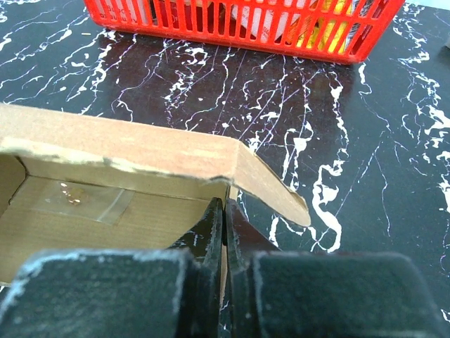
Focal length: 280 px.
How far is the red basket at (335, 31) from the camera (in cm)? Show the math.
Real size ≈ 33.6 cm
Opposite edges: (126, 31), (383, 31)
Size in the image = 383 − 126 = 257 px
Depth = focal length × real size ÷ size in the image = 280 × 33.6 ÷ 257 = 36.6 cm
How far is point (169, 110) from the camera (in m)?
0.298
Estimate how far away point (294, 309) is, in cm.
3.0
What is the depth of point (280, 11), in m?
0.324
